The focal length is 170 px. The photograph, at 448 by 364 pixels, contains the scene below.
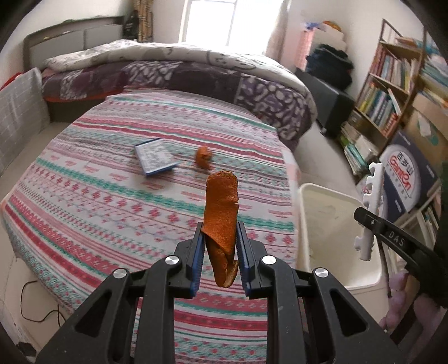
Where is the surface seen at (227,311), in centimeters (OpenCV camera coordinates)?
(0.8, 14.8, 16.4)

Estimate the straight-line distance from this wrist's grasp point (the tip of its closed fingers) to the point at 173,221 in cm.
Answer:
12.3

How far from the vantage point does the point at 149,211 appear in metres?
0.236

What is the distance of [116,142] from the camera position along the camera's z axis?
32.3 cm

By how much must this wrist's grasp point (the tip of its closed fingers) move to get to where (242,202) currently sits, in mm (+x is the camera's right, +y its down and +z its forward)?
(35, -9, 146)

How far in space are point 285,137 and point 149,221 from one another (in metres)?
0.544

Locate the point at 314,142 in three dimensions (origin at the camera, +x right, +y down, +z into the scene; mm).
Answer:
(668, -311, 1069)

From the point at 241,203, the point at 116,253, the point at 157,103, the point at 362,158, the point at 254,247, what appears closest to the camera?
the point at 254,247

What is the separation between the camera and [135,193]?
0.822 feet

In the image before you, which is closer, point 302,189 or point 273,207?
point 273,207

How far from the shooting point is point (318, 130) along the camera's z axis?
124.0 cm

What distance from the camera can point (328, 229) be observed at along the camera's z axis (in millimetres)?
420

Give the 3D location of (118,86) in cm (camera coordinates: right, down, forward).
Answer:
(-45.4, -43.9, 56.5)

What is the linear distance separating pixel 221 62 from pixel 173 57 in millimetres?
222

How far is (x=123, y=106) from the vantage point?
1.376 feet

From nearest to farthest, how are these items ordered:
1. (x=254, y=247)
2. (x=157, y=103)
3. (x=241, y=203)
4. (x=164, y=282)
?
(x=164, y=282)
(x=254, y=247)
(x=241, y=203)
(x=157, y=103)

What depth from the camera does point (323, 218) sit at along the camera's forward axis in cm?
39.5

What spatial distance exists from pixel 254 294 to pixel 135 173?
0.281m

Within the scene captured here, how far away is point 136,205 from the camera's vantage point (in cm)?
23.7

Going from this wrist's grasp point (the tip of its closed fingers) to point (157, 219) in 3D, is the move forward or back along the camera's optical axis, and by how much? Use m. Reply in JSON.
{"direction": "forward", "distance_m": 0.100}

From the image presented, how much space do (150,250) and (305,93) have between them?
0.762 metres

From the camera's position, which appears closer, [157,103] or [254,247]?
[254,247]

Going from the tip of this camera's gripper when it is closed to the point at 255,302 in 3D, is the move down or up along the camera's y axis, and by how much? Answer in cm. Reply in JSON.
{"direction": "down", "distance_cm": 11.0}

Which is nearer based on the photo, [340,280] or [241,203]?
[241,203]

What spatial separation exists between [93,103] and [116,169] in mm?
731

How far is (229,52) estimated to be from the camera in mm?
640

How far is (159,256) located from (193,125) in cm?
31.3
